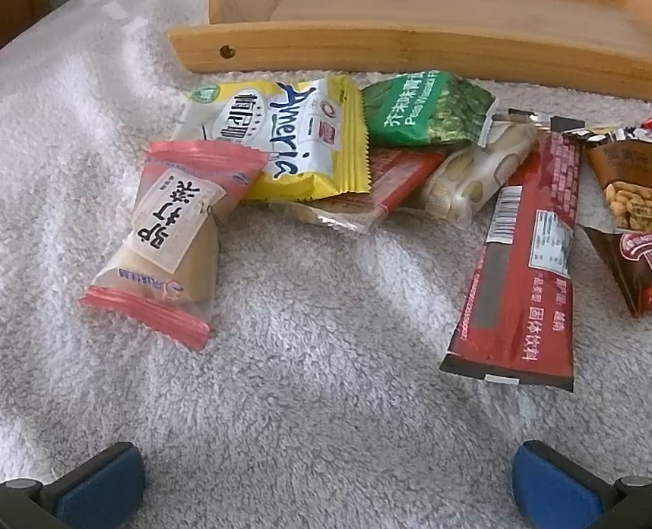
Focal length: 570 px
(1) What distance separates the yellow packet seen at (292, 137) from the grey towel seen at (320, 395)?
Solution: Close to 9.3 cm.
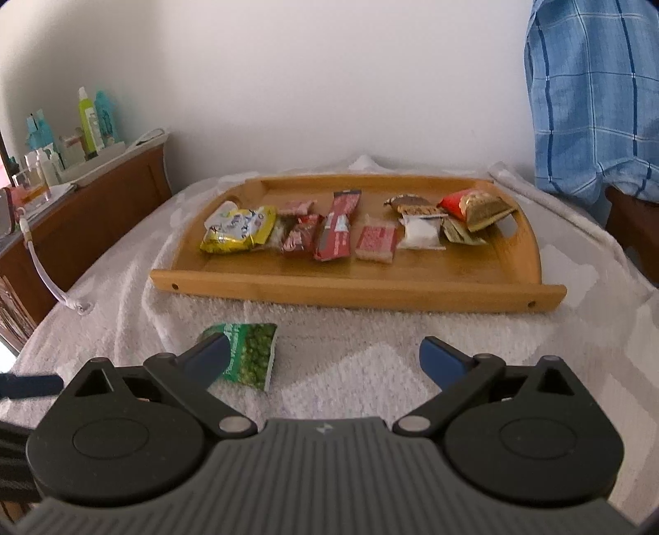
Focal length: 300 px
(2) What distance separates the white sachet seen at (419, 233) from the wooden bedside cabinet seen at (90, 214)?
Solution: Close to 54.4 cm.
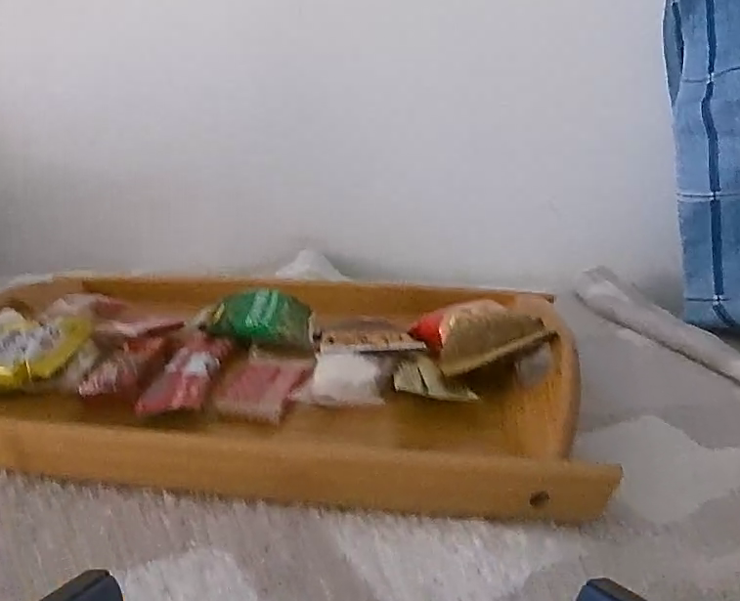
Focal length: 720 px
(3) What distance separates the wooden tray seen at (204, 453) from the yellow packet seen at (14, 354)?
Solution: Close to 15.3 cm.
